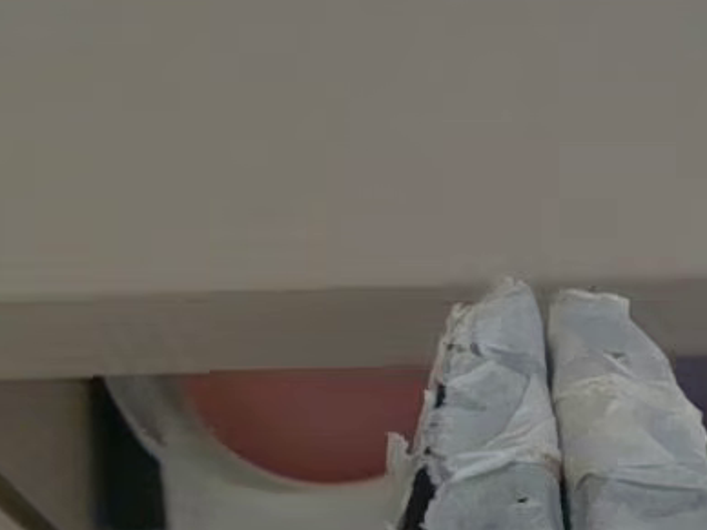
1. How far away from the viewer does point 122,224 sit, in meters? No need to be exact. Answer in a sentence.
The camera sees point 122,224 at a depth of 0.31 meters.
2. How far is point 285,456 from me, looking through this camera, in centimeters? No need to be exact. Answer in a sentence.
The range from the camera to point 285,456 is 69 centimeters.
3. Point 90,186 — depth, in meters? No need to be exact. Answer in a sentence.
Relative to the camera, point 90,186 sits at a depth of 0.31 meters.
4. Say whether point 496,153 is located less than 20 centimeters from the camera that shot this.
no
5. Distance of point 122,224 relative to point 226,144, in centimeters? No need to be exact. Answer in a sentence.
Point 122,224 lies at a distance from point 226,144 of about 3 centimeters.
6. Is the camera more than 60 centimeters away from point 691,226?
no
